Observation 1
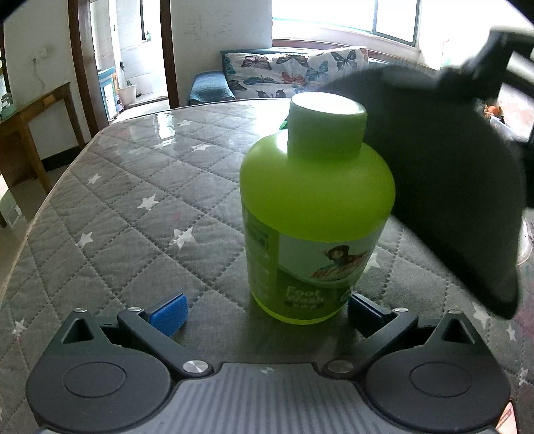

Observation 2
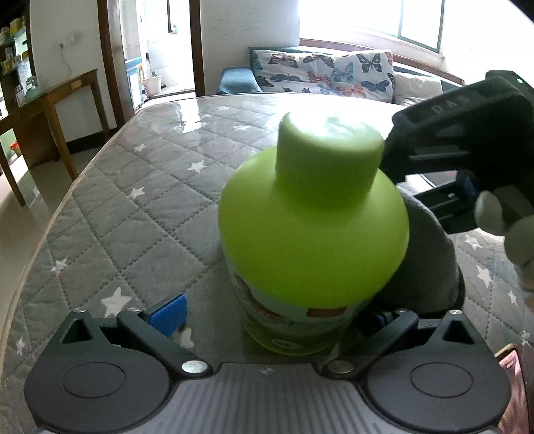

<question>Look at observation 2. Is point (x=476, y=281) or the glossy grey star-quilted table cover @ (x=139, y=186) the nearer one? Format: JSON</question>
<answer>{"result": "point (x=476, y=281)"}</answer>
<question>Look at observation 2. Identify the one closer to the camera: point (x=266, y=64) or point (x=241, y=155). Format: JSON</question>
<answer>{"result": "point (x=241, y=155)"}</answer>
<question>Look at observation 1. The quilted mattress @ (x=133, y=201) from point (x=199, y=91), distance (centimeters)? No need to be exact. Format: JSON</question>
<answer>{"result_cm": 137}</answer>
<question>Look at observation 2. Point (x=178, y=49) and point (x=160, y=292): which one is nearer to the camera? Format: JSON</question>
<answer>{"result": "point (x=160, y=292)"}</answer>
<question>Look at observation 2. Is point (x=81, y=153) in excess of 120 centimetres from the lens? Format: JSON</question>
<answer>{"result": true}</answer>
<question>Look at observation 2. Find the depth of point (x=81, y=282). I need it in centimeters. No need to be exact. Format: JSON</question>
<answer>{"result_cm": 22}</answer>
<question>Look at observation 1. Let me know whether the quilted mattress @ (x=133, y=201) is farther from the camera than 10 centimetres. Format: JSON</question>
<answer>{"result": true}</answer>
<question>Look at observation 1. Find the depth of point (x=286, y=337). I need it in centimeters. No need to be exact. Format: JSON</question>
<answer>{"result_cm": 19}</answer>
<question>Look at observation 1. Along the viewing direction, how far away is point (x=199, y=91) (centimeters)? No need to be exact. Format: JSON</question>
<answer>{"result_cm": 133}</answer>
